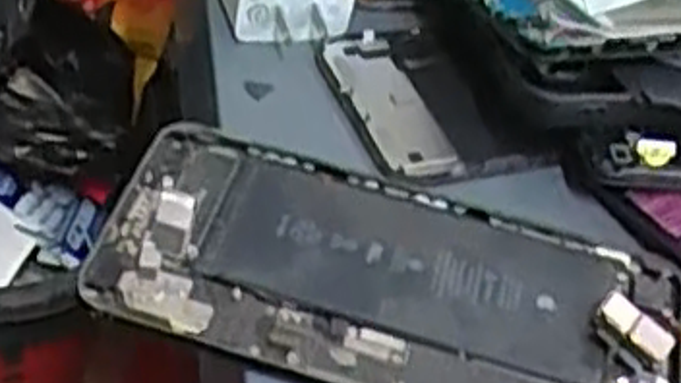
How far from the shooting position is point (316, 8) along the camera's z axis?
1.242 ft

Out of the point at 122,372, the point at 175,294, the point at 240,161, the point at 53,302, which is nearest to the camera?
the point at 175,294

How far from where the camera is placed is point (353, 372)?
290 millimetres

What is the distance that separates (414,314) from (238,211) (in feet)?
0.189

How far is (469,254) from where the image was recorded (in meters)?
0.323

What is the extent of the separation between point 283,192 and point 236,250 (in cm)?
2.6

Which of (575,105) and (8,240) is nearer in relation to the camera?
(575,105)

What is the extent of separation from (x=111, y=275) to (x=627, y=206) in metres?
0.152

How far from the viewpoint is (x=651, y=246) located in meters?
0.337

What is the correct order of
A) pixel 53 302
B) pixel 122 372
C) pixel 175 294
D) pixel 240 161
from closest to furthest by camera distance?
pixel 175 294
pixel 240 161
pixel 53 302
pixel 122 372

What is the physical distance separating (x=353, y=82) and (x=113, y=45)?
1.599 feet

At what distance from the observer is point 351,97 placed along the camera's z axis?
0.366 metres

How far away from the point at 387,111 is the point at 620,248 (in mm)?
83

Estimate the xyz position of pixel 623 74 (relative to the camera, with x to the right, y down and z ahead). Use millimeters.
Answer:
(86, -36, 354)

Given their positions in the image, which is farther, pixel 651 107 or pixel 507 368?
pixel 651 107

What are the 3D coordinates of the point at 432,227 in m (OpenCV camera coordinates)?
(0.026, 0.010, 0.329)

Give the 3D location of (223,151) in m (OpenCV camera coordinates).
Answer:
(-0.035, -0.012, 0.339)

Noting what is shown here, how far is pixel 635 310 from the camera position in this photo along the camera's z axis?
310 mm

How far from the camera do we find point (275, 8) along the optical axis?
37.4cm

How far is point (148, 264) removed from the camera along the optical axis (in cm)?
30.2

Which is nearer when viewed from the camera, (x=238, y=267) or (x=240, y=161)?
(x=238, y=267)

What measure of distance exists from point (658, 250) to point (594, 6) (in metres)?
0.078

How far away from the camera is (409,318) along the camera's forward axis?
0.303 metres
